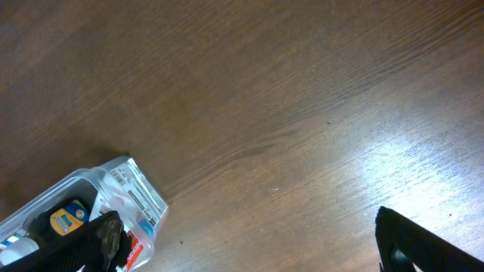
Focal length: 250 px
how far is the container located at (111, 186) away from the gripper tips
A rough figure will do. 23 cm
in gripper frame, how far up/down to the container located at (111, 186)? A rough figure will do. 10 cm down
